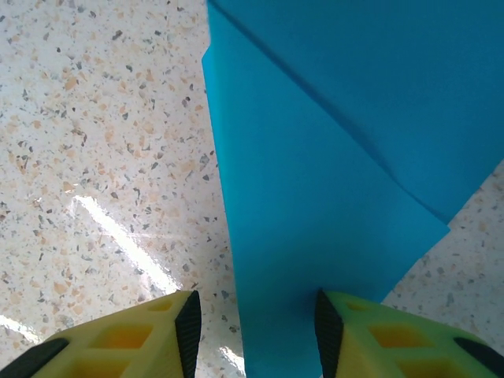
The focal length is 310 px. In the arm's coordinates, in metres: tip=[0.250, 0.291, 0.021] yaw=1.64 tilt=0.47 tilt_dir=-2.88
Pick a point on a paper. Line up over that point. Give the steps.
Paper: at (315, 198)
Where the gripper would land: (259, 301)
Gap right in the image ≈ 0.018 m
Gap up in the image ≈ 0.033 m
Image right, in the arm's axes = (cos(yaw), sin(yaw)) = (cos(1.64), sin(1.64)) = (-0.069, 0.998)
Image up, in the arm's axes = (-sin(yaw), cos(yaw)) = (-0.998, -0.069)
Move = gap right × image right + gap up × image up = 0.018 × (-0.069, 0.998) + 0.033 × (-0.998, -0.069) = (-0.034, 0.016) m
Target = tip + move = (0.250, 0.291) + (-0.034, 0.016) = (0.216, 0.307) m
Length of the move = √((-0.034)² + 0.016²) = 0.038 m
Lined up to begin with (within 0.02 m)? 0.038 ≥ 0.02, so no
